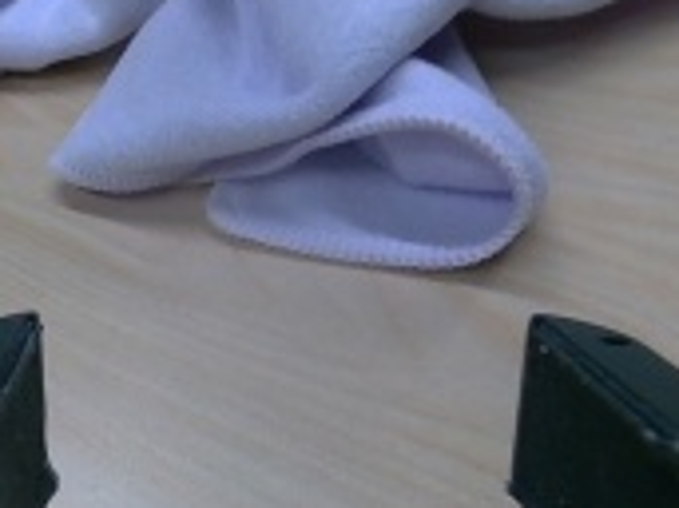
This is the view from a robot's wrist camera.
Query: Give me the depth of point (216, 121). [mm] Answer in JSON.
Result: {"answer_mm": 215}
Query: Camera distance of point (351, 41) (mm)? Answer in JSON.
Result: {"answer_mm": 210}
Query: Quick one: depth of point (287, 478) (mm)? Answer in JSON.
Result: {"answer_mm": 163}
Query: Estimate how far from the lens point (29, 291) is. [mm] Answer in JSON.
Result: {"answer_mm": 209}
